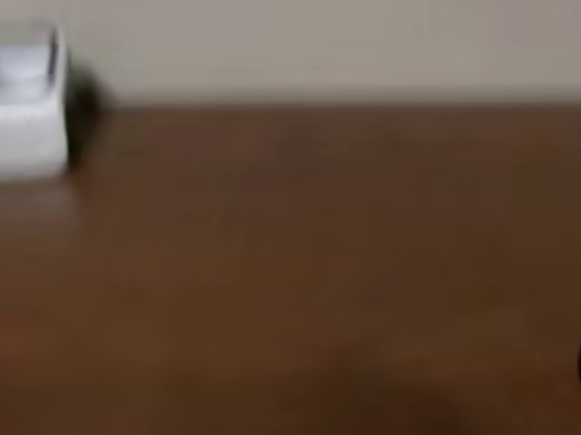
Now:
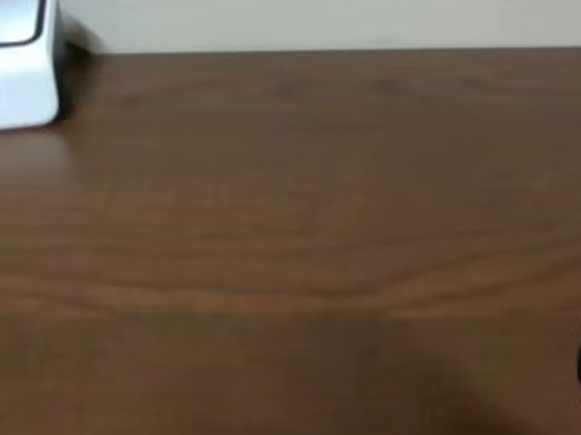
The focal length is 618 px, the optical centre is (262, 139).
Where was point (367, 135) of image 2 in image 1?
[371, 187]
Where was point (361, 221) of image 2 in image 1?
[367, 276]
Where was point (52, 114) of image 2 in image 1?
[63, 167]
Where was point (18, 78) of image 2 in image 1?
[29, 129]
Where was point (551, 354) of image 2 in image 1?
[556, 416]
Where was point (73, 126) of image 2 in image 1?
[83, 177]
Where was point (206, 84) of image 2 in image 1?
[212, 133]
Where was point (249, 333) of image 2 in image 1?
[258, 393]
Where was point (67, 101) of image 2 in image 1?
[77, 152]
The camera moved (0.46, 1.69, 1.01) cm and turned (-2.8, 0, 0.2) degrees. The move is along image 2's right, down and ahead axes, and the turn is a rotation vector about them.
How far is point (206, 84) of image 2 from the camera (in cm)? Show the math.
Same point in image 1: (212, 133)
Lens distortion: small
With the camera's turn undone = (212, 133) rotated by (2.8, 0, -0.2) degrees = (212, 103)
Disparity in y = 103 - 84 = 19 px
Pixels from centre = 103 - 139 = -36 px
Depth = (focal length * move down - pixels from centre * move ahead) / disparity = (618 * 1.69 - (-36) * 1.01) / 19 = (1044.42 - (-36.36)) / 19 = 1080.78 / 19 = 56.9 cm
